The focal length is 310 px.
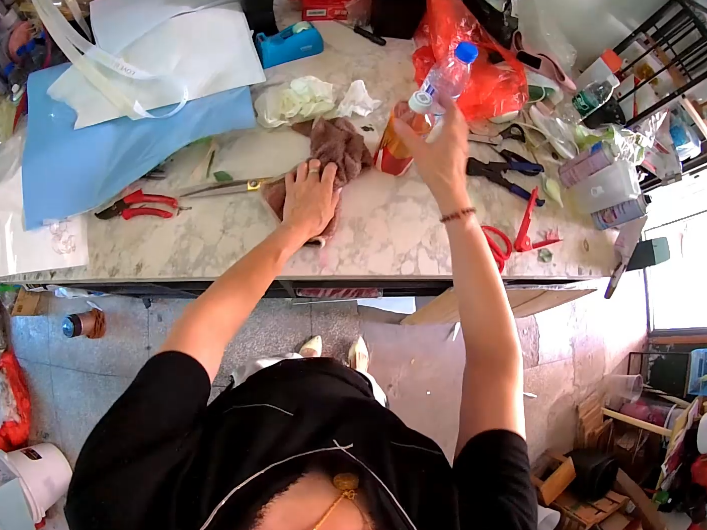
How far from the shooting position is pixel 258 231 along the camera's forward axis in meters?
0.492

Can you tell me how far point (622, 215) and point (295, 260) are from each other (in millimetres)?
730

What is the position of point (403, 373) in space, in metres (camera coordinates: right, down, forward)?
(0.234, 0.497, 1.360)

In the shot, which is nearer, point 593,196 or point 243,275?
point 243,275

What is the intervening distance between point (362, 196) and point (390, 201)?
0.050 metres

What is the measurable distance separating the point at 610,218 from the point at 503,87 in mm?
394

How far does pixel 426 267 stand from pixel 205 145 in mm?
459

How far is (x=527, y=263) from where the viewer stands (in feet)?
1.795

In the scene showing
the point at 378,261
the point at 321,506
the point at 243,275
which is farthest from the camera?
the point at 378,261

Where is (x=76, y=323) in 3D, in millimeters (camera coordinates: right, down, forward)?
(-1300, 246, 998)

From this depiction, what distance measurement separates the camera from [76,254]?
0.413m

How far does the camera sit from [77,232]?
1.384 ft

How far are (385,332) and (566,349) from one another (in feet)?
3.816

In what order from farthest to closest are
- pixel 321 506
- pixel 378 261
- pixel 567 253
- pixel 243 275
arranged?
pixel 567 253 → pixel 378 261 → pixel 243 275 → pixel 321 506

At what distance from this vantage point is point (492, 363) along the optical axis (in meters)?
0.309

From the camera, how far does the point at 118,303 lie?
1.180 m

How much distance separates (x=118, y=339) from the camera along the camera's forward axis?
1162mm

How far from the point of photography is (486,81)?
1.817ft

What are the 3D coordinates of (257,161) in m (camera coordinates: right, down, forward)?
(-0.166, -0.184, 0.504)

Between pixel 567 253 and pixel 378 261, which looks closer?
pixel 378 261

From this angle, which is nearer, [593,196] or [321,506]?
[321,506]

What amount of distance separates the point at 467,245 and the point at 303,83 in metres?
0.420

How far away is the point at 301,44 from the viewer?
0.527 meters
